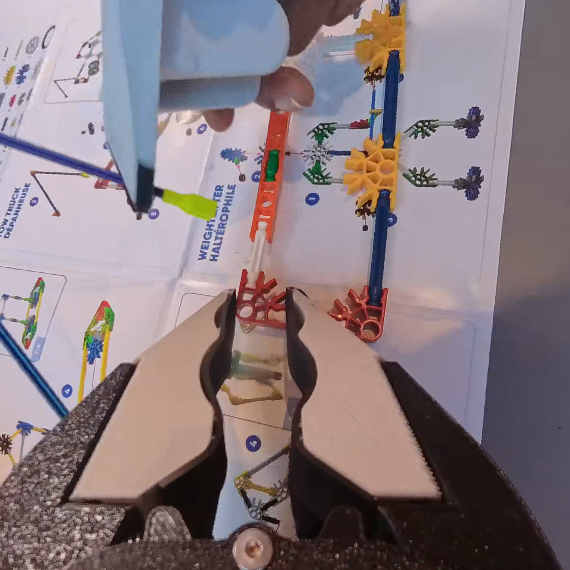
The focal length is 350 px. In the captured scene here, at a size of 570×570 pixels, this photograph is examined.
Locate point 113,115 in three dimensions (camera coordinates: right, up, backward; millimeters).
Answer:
(-55, 51, -114)

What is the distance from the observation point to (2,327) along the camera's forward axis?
0.18m

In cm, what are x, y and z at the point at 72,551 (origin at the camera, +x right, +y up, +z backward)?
(-3.4, -4.3, -4.8)

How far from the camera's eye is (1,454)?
163 mm

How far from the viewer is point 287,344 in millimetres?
144

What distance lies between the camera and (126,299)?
0.18m

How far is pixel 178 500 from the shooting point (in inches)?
2.37

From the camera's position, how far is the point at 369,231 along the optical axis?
0.17 meters

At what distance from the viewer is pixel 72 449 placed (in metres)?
0.06

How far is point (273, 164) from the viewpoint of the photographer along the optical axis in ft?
0.60

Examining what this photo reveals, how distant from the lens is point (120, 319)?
0.18 m

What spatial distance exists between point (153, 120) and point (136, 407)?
0.09 m

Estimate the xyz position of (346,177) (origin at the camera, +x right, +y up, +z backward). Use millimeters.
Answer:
(28, 49, -177)
